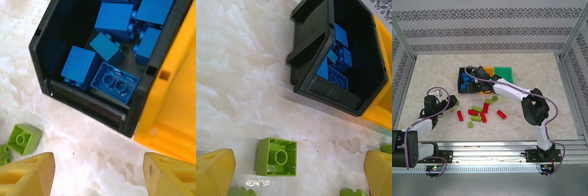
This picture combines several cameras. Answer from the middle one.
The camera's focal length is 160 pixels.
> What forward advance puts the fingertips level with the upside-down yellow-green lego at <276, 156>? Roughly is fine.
0.04m
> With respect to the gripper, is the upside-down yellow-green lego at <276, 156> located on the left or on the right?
left
